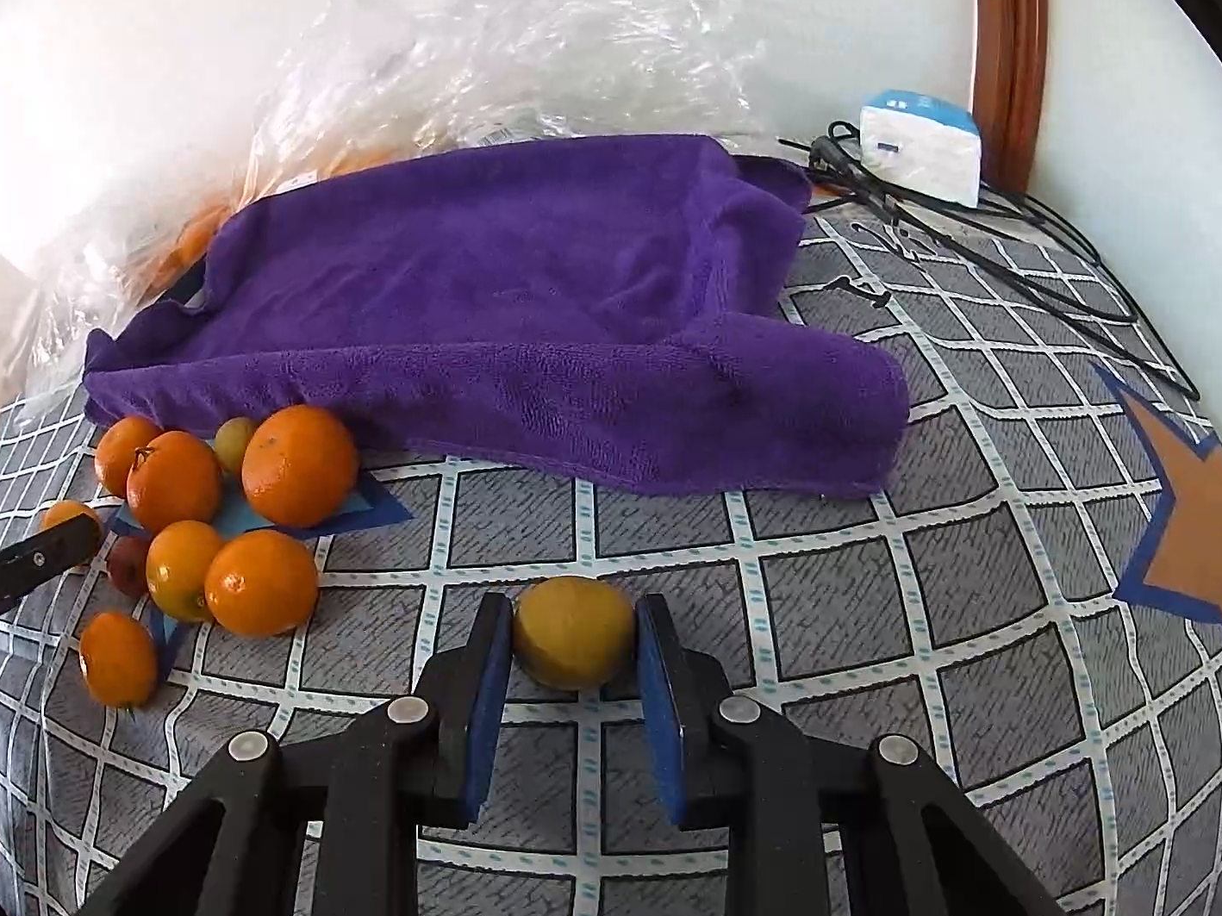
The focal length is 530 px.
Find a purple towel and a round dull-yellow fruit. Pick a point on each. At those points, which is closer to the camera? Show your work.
Purple towel: pixel (555, 306), depth ≈ 20.5 cm
Round dull-yellow fruit: pixel (574, 625), depth ≈ 10.5 cm
Depths: 10.5 < 20.5
Closer to the camera: round dull-yellow fruit
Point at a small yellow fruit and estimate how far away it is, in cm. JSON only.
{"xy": [229, 445], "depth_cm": 16.8}
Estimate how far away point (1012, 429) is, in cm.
13.8
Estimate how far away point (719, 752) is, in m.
0.07
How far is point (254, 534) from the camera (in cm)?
13.3
